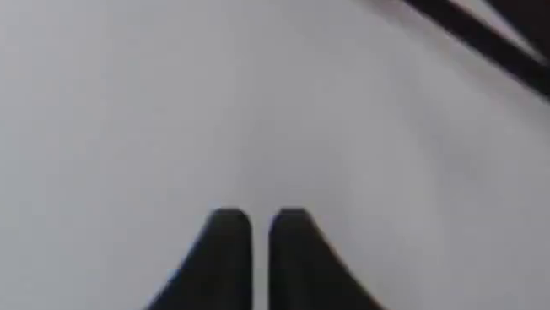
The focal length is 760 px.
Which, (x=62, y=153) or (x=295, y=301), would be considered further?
(x=62, y=153)

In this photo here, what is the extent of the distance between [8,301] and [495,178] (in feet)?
0.658

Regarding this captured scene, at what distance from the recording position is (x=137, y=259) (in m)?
0.243

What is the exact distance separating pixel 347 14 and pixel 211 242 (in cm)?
19.8

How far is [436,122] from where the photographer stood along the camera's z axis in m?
0.309

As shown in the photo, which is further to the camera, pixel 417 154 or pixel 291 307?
pixel 417 154

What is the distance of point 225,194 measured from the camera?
26.0cm

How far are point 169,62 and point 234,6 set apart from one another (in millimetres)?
32

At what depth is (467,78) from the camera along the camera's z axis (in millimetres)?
319

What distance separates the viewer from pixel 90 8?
234mm

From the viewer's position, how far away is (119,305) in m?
0.240

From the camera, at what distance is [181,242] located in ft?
0.824

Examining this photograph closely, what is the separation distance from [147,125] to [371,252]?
0.101 metres

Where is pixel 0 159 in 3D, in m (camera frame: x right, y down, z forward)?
(-0.080, 0.001, 0.220)

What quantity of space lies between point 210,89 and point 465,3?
0.410 ft

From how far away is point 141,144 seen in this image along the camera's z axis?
0.243 m

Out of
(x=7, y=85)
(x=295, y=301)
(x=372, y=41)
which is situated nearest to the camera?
(x=295, y=301)

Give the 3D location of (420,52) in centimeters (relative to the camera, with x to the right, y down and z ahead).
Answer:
(5.9, -4.1, 30.6)

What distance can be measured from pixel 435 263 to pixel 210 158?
10.7cm

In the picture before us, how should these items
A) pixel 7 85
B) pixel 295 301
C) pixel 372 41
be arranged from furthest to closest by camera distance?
pixel 372 41, pixel 7 85, pixel 295 301

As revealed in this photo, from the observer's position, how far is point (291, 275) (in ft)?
0.315

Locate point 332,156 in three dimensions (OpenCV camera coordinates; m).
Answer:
(0.021, 0.001, 0.282)

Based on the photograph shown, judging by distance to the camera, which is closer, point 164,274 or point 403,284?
point 164,274
